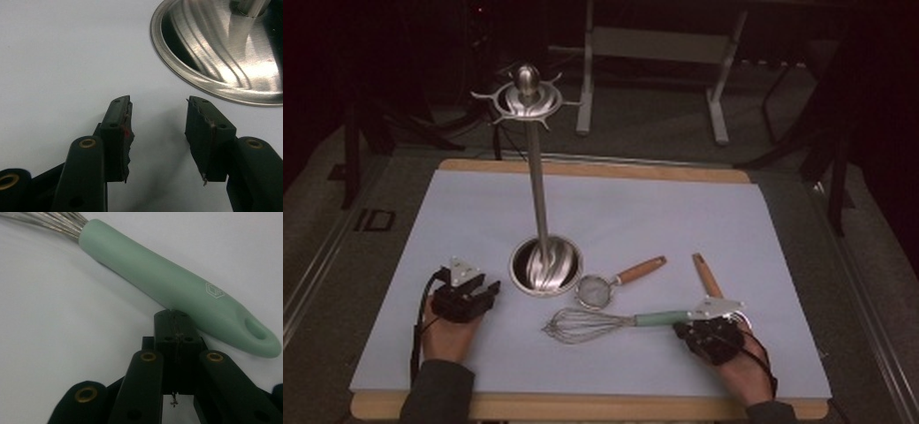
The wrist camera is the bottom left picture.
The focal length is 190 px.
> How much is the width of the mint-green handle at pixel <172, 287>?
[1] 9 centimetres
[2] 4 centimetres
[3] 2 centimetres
[3]
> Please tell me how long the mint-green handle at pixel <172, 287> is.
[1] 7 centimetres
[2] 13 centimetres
[2]
